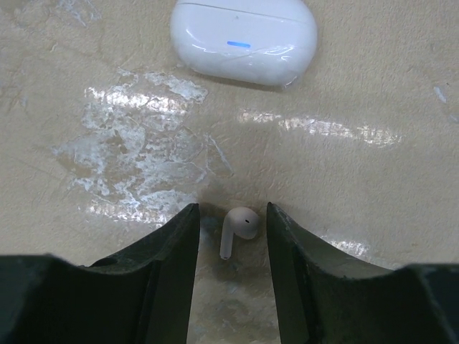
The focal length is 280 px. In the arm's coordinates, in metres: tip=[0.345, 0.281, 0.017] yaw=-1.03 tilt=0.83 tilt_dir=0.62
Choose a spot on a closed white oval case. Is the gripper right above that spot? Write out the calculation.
Closed white oval case: pixel (244, 33)
Spot straight below the gripper: (233, 209)
Gap right in the picture ≈ 0.008 m
Gap up in the picture ≈ 0.081 m
Picture right, in the arm's axes = (cos(yaw), sin(yaw)) = (cos(-1.03), sin(-1.03)) = (0.515, -0.857)
Picture up, in the arm's axes = (-sin(yaw), cos(yaw)) = (0.857, 0.515)
Move = gap right × picture right + gap up × picture up = 0.008 × (0.515, -0.857) + 0.081 × (0.857, 0.515) = (0.074, 0.035) m
New position = tip + move = (0.345, 0.281) + (0.074, 0.035) = (0.419, 0.316) m
Length of the move = √(0.074² + 0.035²) = 0.082 m
Lined up (within 0.02 m)? 0.082 ≥ 0.02, so no
